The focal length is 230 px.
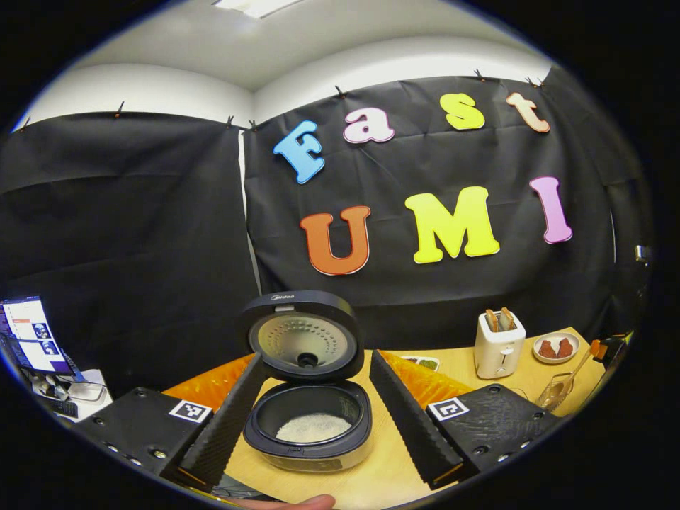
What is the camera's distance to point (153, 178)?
2.139 ft

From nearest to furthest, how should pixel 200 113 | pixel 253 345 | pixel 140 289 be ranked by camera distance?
pixel 253 345 < pixel 140 289 < pixel 200 113

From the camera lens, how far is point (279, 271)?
37.30 inches

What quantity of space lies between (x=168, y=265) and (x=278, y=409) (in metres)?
0.738

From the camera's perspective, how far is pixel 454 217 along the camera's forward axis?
0.730 metres

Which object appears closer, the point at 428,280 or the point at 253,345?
the point at 253,345

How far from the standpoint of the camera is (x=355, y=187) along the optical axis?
885 millimetres

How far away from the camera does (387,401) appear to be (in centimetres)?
10.2

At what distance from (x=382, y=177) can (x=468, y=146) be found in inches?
15.90

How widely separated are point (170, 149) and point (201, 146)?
0.615 ft

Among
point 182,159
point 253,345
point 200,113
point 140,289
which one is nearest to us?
point 253,345

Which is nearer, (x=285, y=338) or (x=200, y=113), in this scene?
(x=285, y=338)

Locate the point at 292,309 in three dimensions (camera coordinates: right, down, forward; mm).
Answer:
(-67, 88, 309)

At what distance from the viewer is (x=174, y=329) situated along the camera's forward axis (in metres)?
0.681

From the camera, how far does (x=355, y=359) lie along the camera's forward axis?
0.355 meters

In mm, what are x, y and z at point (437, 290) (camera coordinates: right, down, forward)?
(346, 141, 738)

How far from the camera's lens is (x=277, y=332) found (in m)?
0.358

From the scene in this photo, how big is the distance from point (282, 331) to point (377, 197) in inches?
26.87

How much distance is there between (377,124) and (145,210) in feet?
3.472

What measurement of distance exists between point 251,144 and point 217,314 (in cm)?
107.4

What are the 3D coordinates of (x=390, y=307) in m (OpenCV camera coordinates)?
(0.188, 0.215, 0.793)

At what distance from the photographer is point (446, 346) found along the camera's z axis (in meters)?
0.711

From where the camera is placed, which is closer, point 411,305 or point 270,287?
point 411,305
